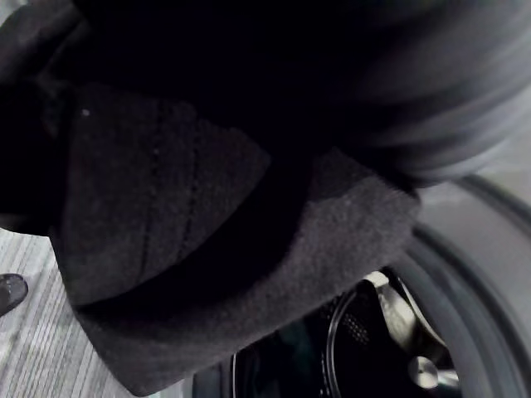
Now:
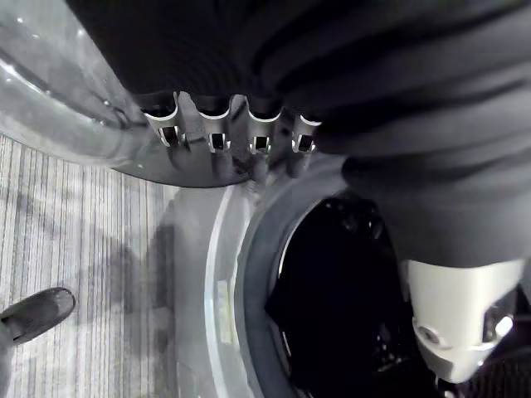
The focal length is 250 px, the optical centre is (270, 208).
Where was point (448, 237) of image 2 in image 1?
moved
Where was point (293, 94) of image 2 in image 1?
moved
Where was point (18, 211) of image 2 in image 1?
out of view
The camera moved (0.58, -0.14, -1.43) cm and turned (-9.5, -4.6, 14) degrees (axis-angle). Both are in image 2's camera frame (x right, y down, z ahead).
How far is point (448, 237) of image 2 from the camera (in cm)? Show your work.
Match in image 1: it moved, so can't triangulate
Estimated depth ≈ 7.3 cm
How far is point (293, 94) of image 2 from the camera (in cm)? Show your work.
Match in image 1: it moved, so can't triangulate
Estimated depth ≈ 7.2 cm
